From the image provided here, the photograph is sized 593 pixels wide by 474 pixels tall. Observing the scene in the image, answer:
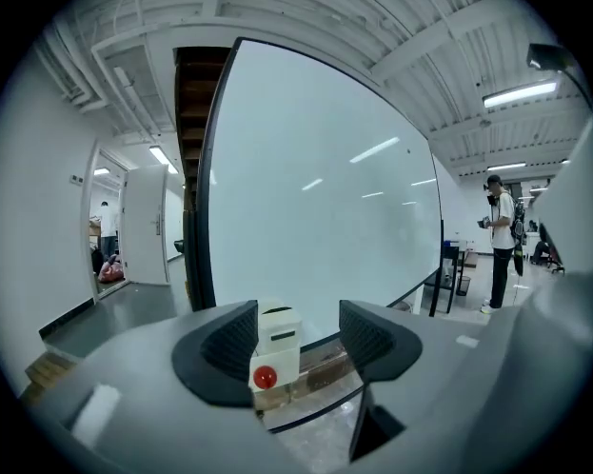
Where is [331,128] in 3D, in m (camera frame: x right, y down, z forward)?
(0.091, -0.283, 0.312)

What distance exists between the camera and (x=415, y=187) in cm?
50.3

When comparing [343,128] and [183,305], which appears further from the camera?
[183,305]

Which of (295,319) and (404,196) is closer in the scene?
(295,319)

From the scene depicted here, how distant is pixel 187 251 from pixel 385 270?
500 mm

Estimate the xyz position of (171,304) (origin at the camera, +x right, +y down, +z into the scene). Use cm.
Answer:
(-153.7, 83.8, 136.1)

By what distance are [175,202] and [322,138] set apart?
4071mm

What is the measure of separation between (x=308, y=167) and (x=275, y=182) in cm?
8.4

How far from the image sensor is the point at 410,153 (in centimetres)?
50.1

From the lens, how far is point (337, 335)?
32.7cm

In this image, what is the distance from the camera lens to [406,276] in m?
0.471

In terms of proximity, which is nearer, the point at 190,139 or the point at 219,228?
the point at 219,228

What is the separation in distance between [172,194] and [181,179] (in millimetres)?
454

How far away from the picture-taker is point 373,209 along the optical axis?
37.1 cm

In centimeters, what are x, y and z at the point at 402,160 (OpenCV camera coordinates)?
(42.8, -31.0, 45.9)

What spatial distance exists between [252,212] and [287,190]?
81 millimetres

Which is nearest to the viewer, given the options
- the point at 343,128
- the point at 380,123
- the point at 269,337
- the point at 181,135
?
the point at 269,337

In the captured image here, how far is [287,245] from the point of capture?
0.894ft

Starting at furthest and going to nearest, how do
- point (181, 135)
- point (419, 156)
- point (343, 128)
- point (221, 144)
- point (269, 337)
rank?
point (181, 135)
point (419, 156)
point (343, 128)
point (221, 144)
point (269, 337)

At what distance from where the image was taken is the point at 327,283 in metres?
0.312

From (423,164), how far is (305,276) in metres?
0.859

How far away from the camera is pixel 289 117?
0.874 feet

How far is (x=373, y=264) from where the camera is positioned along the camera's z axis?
376 mm
